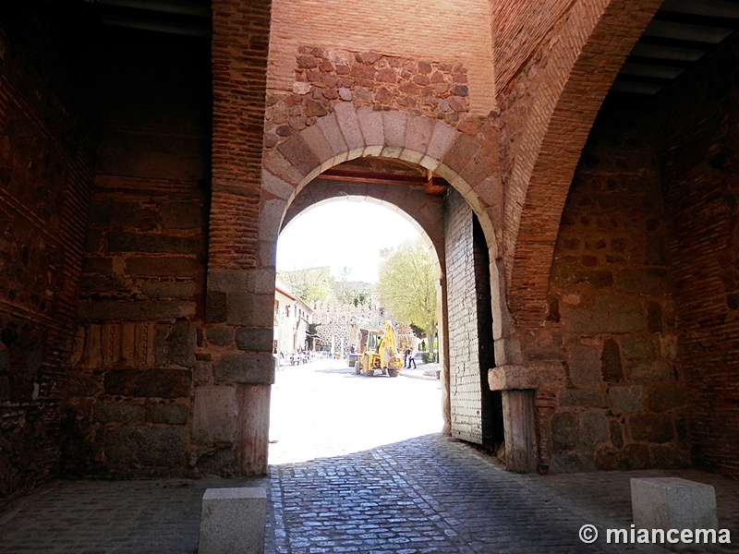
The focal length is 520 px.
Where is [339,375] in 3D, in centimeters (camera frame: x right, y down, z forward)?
(-116, 380, 1997)

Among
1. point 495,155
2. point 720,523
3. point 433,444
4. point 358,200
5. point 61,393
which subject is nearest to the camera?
point 720,523

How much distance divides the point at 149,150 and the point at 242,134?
3.45 feet

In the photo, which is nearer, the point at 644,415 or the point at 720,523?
the point at 720,523

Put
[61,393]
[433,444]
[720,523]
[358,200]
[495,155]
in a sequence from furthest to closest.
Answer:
[358,200]
[433,444]
[495,155]
[61,393]
[720,523]

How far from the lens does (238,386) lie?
14.2 ft

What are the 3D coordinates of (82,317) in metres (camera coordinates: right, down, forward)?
(-2.44, 0.34, 4.41)

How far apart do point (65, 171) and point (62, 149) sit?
18cm

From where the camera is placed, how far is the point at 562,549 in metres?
2.70

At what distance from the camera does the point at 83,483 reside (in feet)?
13.1

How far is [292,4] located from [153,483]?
453 centimetres

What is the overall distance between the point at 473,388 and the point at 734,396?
8.22ft

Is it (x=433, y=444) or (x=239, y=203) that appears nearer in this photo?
(x=239, y=203)

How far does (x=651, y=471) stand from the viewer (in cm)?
471

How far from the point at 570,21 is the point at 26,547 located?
4.97 metres

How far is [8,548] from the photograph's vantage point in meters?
2.62

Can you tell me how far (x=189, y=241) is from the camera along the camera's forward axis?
463 cm

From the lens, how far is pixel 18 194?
131 inches

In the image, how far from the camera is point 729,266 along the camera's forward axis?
450 cm

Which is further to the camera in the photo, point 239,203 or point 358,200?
point 358,200

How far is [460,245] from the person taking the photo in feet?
21.4

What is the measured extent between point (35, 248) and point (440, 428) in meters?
5.60

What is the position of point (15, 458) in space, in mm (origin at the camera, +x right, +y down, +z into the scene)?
(-2358, 1208, 3441)
